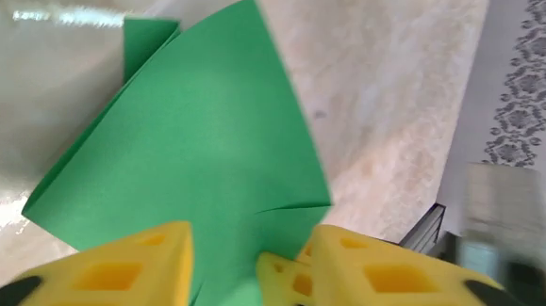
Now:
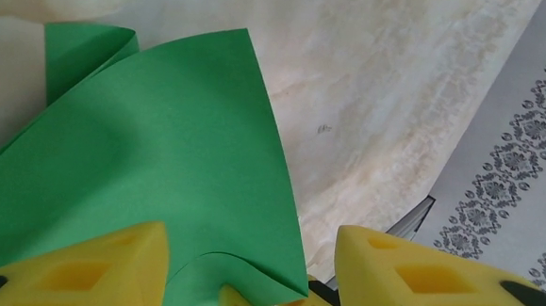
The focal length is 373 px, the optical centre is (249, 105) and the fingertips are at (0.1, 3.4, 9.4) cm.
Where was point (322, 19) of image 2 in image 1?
[299, 15]
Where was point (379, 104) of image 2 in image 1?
[363, 95]
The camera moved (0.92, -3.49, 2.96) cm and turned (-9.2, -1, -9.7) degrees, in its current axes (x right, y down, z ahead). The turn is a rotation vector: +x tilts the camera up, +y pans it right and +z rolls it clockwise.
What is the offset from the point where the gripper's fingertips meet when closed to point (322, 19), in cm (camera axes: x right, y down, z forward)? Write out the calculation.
Same point in image 1: (299, 15)
Lens distortion: small
With the camera's turn undone = (299, 15) rotated by (9.2, 1, 9.7) degrees = (329, -41)
Parallax in y = -41 - 19 = -60 px
Pixels from centre = -41 - 105 = -146 px
Depth = (focal length * move down - pixels from centre * move ahead) / parallax = (373 * (-3.49) - (-146) * 2.96) / (-60) = (-1301.77 - (-432.16)) / (-60) = -869.61 / (-60) = 14.5 cm
Right of the camera = (x - centre x) * depth / focal length = (322 - 249) * 14.5 / 373 = 2.8 cm
Down from the camera = (y - centre y) * depth / focal length = (19 - 105) * 14.5 / 373 = -3.3 cm
From the fingertips = (right, down, depth) - fingertips = (2.8, -3.3, 14.5) - (0.1, 3.4, 9.4) = (2.7, -6.7, 5.1) cm
Between the fingers? no
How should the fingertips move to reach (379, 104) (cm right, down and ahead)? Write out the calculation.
Same point in image 1: (363, 95)
Lens distortion: small
With the camera's turn undone = (363, 95) rotated by (9.2, 1, 9.7) degrees = (377, 55)
Parallax in y = 55 - 104 = -49 px
Pixels from centre = 55 - 105 = -50 px
Depth = (focal length * move down - pixels from centre * move ahead) / parallax = (373 * (-3.49) - (-50) * 2.96) / (-49) = (-1301.77 - (-148)) / (-49) = -1153.77 / (-49) = 23.5 cm
Right of the camera = (x - centre x) * depth / focal length = (379 - 249) * 23.5 / 373 = 8.2 cm
Down from the camera = (y - centre y) * depth / focal length = (104 - 105) * 23.5 / 373 = -0.1 cm
From the fingertips = (right, down, depth) - fingertips = (8.2, -0.1, 23.5) - (0.1, 3.4, 9.4) = (8.1, -3.5, 14.1) cm
Between the fingers? no
